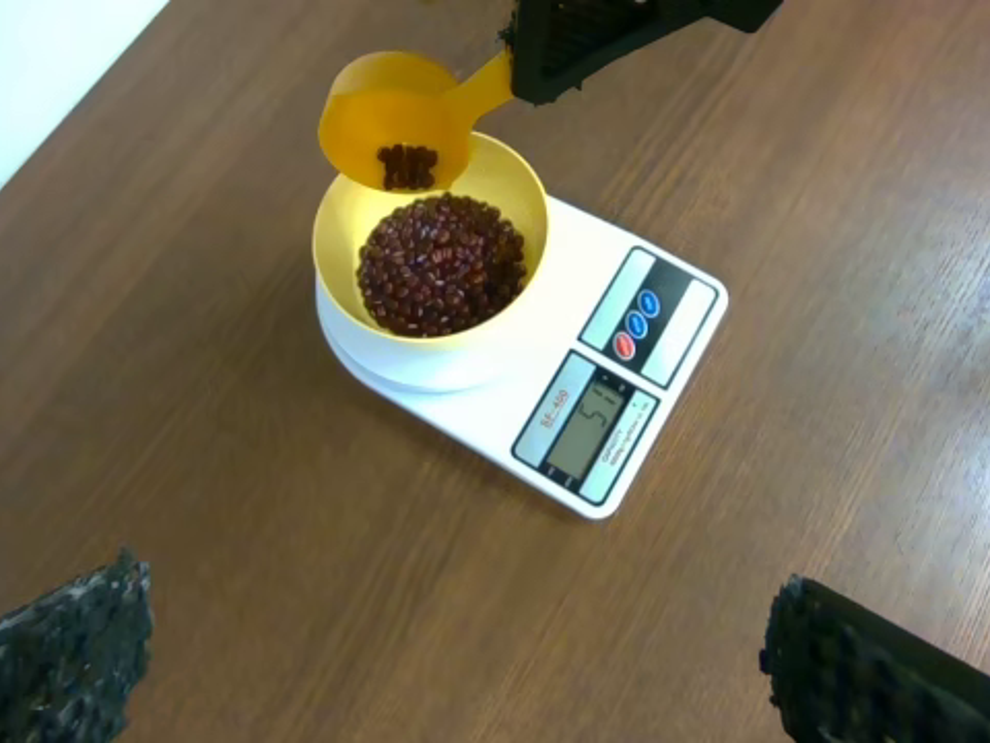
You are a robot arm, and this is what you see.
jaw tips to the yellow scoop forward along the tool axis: 8.5 inches
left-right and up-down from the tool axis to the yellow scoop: Left 1.1 inches / up 2.0 inches
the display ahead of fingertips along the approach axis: 9.6 inches
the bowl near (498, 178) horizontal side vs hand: Right
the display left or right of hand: Right
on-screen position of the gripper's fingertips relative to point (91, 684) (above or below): Above
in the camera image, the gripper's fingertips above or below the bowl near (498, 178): Below
